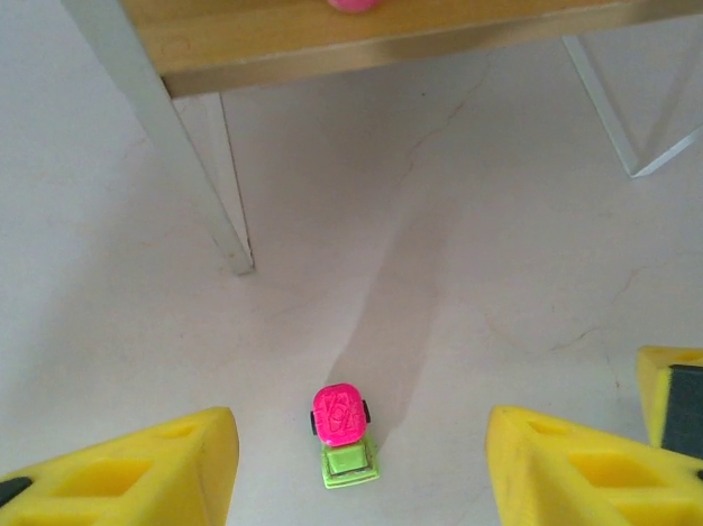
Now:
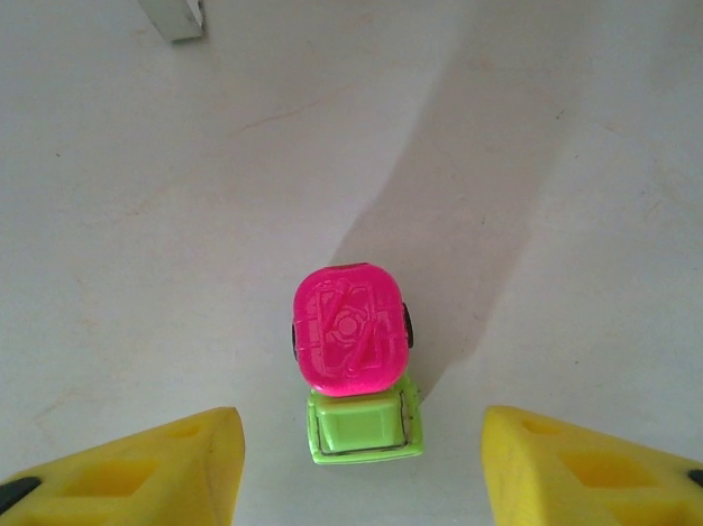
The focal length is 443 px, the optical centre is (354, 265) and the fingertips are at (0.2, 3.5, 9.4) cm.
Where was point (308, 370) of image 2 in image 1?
[322, 433]
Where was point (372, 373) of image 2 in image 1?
[351, 433]
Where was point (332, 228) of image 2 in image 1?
[325, 365]
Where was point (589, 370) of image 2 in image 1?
[463, 427]
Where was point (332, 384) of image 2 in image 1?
[334, 439]
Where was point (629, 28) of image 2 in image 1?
[465, 249]
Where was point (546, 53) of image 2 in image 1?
[425, 264]
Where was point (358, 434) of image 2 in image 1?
[347, 462]
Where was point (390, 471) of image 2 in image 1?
[364, 491]
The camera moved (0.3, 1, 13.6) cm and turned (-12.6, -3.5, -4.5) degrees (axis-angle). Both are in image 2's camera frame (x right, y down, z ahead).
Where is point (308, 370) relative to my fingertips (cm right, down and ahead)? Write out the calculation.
Match in image 1: (322, 433)
Lens distortion: small
Without the rotation = (322, 433) rotated by (12.6, 3.5, 4.5) degrees = (342, 327)
Shift in y = 327 - 370 = -43 px
Pixels from centre = 327 - 265 = 62 px
Depth = (focal length · move down - pixels from centre · move ahead) / shift = (443 · 1 - 62 · 13.6) / (-43) = (443 - 843.2) / (-43) = -400.2 / (-43) = 9.3 cm
Right of the camera = (x - centre x) · depth / focal length = (308 - 354) · 9.3 / 443 = -1.0 cm
Down from the camera = (y - centre y) · depth / focal length = (370 - 265) · 9.3 / 443 = 2.2 cm
Offset = (right, down, depth) - fingertips = (-1.0, 2.2, 9.3) - (0.2, 3.5, 9.4) = (-1.2, -1.3, -0.1) cm
Would the fingertips close on that exact spot? maybe
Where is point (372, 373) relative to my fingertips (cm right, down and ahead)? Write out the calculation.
Match in image 1: (351, 433)
Lens distortion: small
Without the rotation = (351, 433) rotated by (12.6, 3.5, 4.5) degrees = (369, 329)
Shift in y = 329 - 373 = -44 px
Pixels from centre = 329 - 265 = 64 px
Depth = (focal length · move down - pixels from centre · move ahead) / shift = (443 · 1 - 64 · 13.6) / (-44) = (443 - 870.4) / (-44) = -427.4 / (-44) = 9.7 cm
Right of the camera = (x - centre x) · depth / focal length = (372 - 354) · 9.7 / 443 = 0.4 cm
Down from the camera = (y - centre y) · depth / focal length = (373 - 265) · 9.7 / 443 = 2.4 cm
Offset = (right, down, depth) - fingertips = (0.4, 2.4, 9.7) - (0.2, 3.5, 9.4) = (0.2, -1.1, 0.3) cm
Would the fingertips close on that exact spot? maybe
